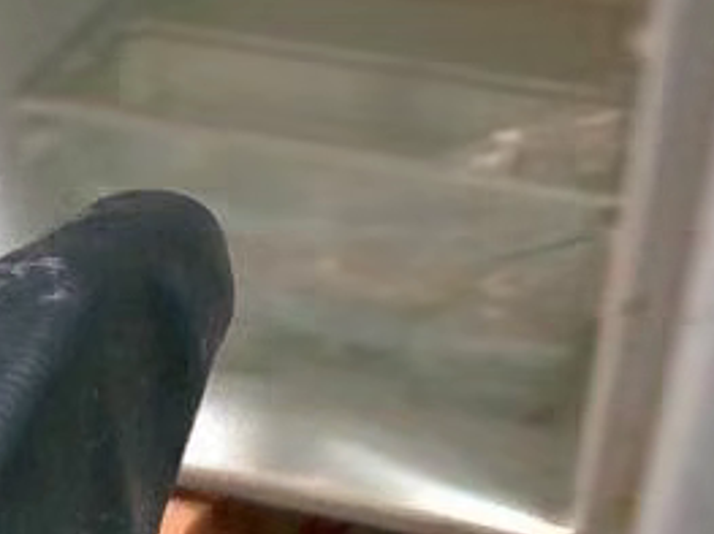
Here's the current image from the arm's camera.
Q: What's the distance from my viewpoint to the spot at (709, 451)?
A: 41.2 centimeters
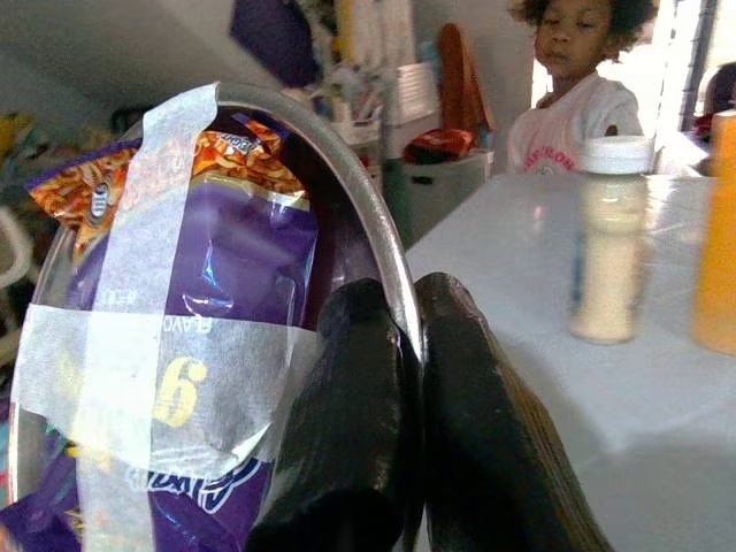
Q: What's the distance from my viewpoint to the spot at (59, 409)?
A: 12.6 centimeters
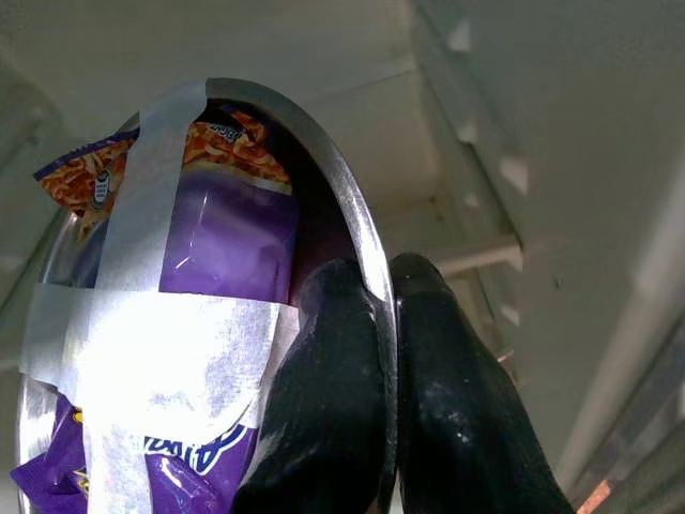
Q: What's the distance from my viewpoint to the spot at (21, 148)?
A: 38.2 centimeters
